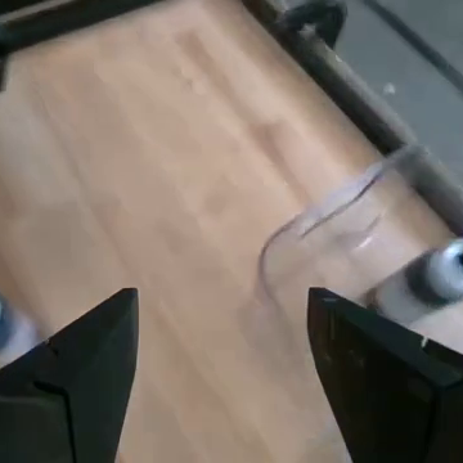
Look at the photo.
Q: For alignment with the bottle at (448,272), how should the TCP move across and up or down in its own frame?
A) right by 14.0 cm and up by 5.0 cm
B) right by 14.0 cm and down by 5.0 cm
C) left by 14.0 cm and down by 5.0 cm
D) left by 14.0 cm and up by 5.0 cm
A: B
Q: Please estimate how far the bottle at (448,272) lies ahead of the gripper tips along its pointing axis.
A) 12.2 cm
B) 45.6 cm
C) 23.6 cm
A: A
